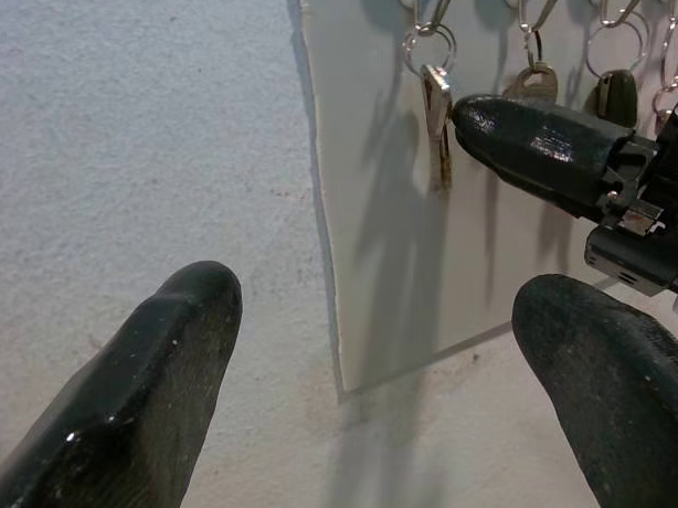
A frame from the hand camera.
**Question:** Which is further off, the surface at (257, 357) or the surface at (119, 28)?
**Answer:** The surface at (257, 357).

**Question:** In this picture, how far from the camera is the surface at (506, 270)?
**Answer:** Around 268 millimetres.

**Question:** Of the surface at (12, 152) and the surface at (373, 95), which one is farther from the camera?
**Answer:** The surface at (373, 95).

**Question:** What's the camera's distance to the surface at (432, 332)?
**Answer:** Around 257 millimetres.

**Question:** Give me the depth of the surface at (410, 131).
**Answer:** Around 207 millimetres.

